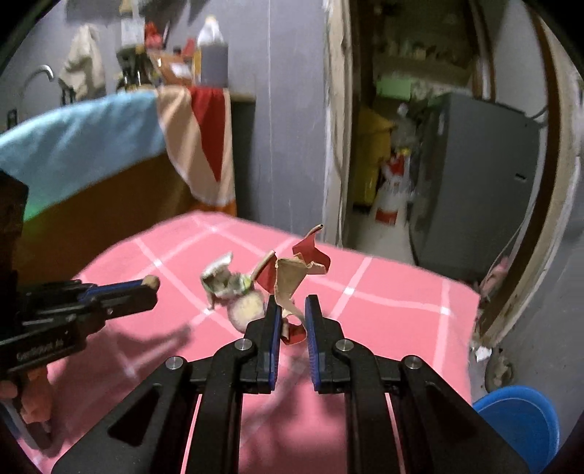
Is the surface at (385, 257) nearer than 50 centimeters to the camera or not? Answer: No
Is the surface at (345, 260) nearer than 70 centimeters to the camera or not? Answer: Yes
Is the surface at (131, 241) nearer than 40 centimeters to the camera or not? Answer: Yes
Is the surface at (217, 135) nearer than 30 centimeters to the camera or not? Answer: No
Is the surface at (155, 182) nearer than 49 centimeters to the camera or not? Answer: Yes
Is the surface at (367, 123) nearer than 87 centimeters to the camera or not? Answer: No
